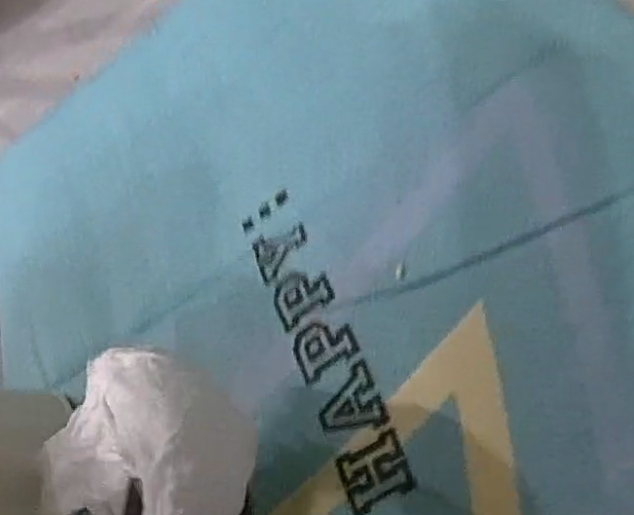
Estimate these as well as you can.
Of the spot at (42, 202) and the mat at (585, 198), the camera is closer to the mat at (585, 198).
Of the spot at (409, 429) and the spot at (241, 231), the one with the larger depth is the spot at (241, 231).
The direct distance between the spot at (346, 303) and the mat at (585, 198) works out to 6.6 cm.
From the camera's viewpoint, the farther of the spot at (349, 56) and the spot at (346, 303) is the spot at (349, 56).
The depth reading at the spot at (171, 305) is 17.5 cm.
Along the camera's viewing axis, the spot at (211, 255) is 17.5 cm out.
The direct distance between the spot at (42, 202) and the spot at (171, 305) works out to 9.1 cm.
